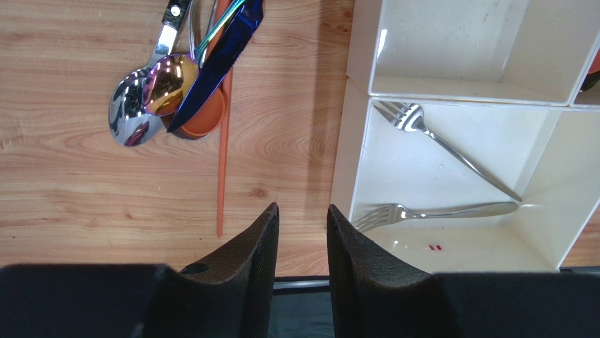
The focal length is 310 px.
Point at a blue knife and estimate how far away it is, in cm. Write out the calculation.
Location: (244, 24)
Edge pixels: (207, 60), (226, 73)
Span in pixels = √((226 − 207)² + (73 − 60)²) = 23 px
True span ≈ 1.7 cm
Distance from the camera = focal length × true span ÷ span in pixels = 310 × 1.7 ÷ 23 = 22.9 cm
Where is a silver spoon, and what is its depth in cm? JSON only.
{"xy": [134, 126], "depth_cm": 23.6}
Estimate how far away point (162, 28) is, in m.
0.221
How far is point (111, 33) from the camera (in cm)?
22.8
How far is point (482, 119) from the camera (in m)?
0.290
